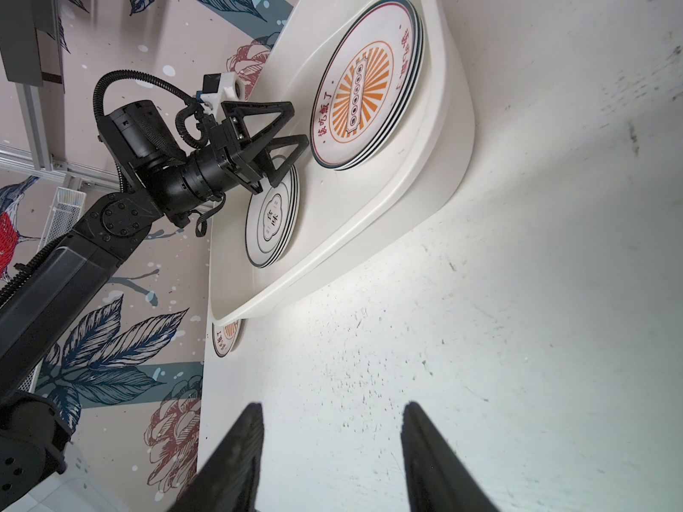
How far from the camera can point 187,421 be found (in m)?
0.739

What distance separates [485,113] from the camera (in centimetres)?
23.8

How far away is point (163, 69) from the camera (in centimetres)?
56.2

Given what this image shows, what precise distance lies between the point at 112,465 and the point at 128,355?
0.722 ft

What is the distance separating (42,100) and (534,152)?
84.6cm

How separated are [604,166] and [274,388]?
44.0cm

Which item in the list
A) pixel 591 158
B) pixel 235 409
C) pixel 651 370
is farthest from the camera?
pixel 235 409

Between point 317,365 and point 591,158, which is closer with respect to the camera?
point 591,158

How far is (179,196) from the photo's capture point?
350 mm

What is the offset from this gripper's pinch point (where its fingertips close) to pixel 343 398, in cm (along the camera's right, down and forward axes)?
(0.6, 9.8, 22.5)

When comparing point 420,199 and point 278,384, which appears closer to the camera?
point 420,199

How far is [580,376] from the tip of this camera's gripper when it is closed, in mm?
162

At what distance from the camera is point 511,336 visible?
202 millimetres

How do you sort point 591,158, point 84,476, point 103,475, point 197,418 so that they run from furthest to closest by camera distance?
point 197,418
point 103,475
point 84,476
point 591,158

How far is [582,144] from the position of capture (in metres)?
0.185

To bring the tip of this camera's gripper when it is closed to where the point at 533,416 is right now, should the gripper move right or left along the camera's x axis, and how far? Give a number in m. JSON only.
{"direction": "right", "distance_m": 0.124}

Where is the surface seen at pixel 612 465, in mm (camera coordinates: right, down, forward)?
(141, 102, 156)

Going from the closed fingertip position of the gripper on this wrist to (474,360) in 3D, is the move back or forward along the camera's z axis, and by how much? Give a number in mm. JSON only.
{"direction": "forward", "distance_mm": 123}

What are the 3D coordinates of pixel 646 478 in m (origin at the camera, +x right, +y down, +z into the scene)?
(0.149, 0.102, 0.147)

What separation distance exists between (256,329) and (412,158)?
43.8 centimetres

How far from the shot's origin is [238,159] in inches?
12.50

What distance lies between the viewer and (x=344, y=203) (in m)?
0.365

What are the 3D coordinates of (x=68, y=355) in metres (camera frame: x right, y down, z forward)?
(-0.627, 0.213, 0.640)

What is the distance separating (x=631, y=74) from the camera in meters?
0.172

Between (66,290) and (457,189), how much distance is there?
1.286 feet

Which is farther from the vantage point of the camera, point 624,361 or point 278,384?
point 278,384

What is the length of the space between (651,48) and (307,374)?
0.397 metres
